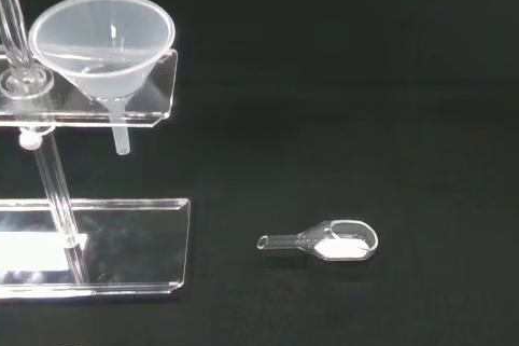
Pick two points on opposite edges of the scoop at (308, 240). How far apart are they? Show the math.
Actual size: about 10.8 cm
Endpoints: (257, 240), (378, 240)
Apparent size = 378 - 257 = 121 px
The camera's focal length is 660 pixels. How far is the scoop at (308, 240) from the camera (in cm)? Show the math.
Depth = focal length * actual size / apparent size = 660 * 10.8 / 121 = 58.9 cm
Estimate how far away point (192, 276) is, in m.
0.559
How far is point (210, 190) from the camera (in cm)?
63.2
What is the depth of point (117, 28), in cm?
45.8
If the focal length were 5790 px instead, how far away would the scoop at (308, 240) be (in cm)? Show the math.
Depth = focal length * actual size / apparent size = 5790 * 10.8 / 121 = 516.8 cm
